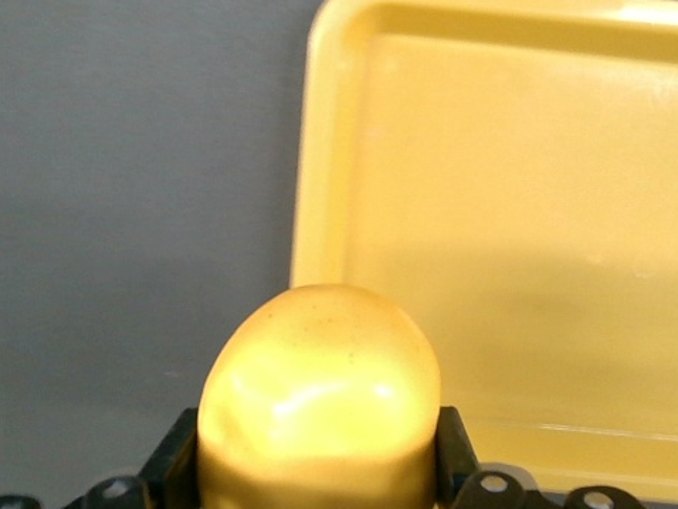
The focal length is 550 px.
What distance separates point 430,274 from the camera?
30.7 cm

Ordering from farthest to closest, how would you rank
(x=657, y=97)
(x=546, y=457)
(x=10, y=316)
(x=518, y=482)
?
1. (x=10, y=316)
2. (x=546, y=457)
3. (x=657, y=97)
4. (x=518, y=482)

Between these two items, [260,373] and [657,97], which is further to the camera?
[657,97]

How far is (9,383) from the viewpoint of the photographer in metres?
0.341

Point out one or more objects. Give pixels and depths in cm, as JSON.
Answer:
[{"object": "tray", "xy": [579, 228], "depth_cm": 29.8}, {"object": "yellow-orange potato", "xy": [319, 428], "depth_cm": 13.0}]

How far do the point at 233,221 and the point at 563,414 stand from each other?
225mm

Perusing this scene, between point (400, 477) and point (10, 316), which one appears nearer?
point (400, 477)

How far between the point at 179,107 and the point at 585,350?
0.266 m

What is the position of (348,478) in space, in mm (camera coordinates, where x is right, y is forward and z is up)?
(2, 130, -53)

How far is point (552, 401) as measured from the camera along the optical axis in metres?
0.322

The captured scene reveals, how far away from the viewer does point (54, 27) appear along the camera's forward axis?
0.291 meters

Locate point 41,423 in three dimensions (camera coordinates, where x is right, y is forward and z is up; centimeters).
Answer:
(-18.5, 34.6, -10.5)

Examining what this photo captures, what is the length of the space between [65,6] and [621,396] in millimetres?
378

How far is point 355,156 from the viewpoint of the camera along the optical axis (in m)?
0.294

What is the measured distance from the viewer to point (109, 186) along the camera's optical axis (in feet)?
1.015

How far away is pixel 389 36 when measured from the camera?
0.920ft

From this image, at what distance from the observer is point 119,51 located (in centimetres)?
29.2
